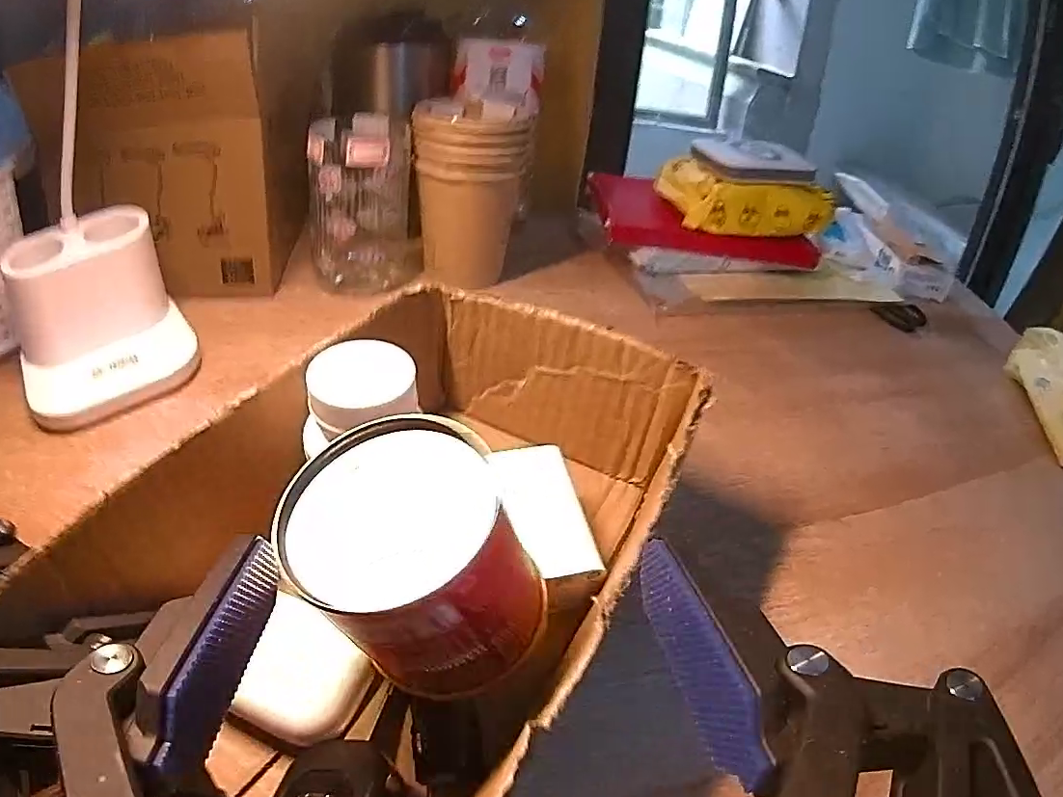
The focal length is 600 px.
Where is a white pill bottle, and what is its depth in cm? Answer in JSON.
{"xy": [360, 385], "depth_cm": 17.6}
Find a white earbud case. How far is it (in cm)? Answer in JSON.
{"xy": [297, 670], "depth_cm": 15.6}
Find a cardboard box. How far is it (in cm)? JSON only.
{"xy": [564, 366], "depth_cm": 24.1}
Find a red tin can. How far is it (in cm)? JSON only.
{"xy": [418, 559], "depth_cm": 12.2}
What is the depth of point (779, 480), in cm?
25.8
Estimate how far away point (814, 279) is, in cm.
41.4
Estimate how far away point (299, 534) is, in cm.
13.5
